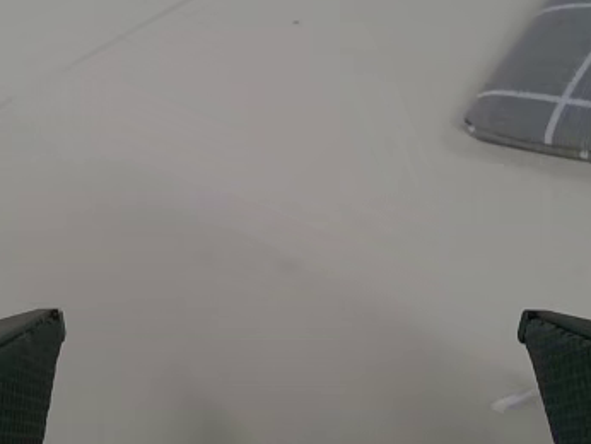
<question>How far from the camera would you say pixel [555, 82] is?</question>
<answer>0.200 meters</answer>
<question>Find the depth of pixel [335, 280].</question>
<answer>0.172 meters</answer>
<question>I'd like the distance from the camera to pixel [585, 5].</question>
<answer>0.222 meters</answer>
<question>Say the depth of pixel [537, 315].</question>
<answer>0.104 meters</answer>
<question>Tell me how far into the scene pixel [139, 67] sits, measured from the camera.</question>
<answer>0.298 meters</answer>
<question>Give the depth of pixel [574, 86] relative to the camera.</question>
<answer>0.196 meters</answer>
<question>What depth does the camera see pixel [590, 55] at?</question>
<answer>0.203 meters</answer>
